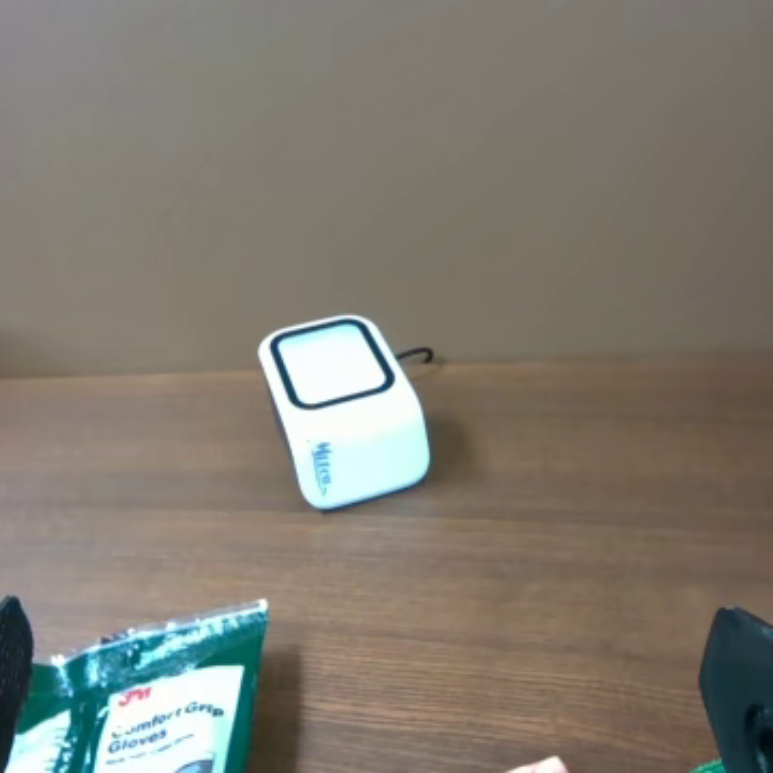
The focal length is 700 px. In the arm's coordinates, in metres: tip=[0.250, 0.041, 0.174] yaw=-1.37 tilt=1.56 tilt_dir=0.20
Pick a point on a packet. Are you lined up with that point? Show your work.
Packet: pixel (138, 701)
Where the gripper would land, going straight down: below the image
Offset right in the image ≈ -0.120 m
Offset up in the image ≈ 0.141 m
Image right, in the arm's axes = (cos(yaw), sin(yaw)) = (cos(-1.37), sin(-1.37)) = (0.199, -0.980)
Image up, in the arm's axes = (-sin(yaw), cos(yaw)) = (0.980, 0.199)
Move = offset right × image right + offset up × image up = -0.120 × (0.199, -0.980) + 0.141 × (0.980, 0.199) = (0.114, 0.146) m
Target = tip + move = (0.250, 0.041) + (0.114, 0.146) = (0.364, 0.187) m
Distance to move = √(0.114² + 0.146²) = 0.185 m
Lined up (within 0.02 m)? 0.185 ≥ 0.02, so no
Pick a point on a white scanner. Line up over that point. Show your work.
White scanner: pixel (353, 421)
Where the gripper would land, going straight down: below the image
Offset right in the image ≈ -0.028 m
Offset up in the image ≈ 0.319 m
Image right, in the arm's axes = (cos(yaw), sin(yaw)) = (cos(-1.37), sin(-1.37)) = (0.199, -0.980)
Image up, in the arm's axes = (-sin(yaw), cos(yaw)) = (0.980, 0.199)
Move = offset right × image right + offset up × image up = -0.028 × (0.199, -0.980) + 0.319 × (0.980, 0.199) = (0.307, 0.091) m
Target = tip + move = (0.250, 0.041) + (0.307, 0.091) = (0.557, 0.132) m
Distance to move = √(0.307² + 0.091²) = 0.320 m
Already lined up (within 0.02 m)? 0.320 ≥ 0.02, so no
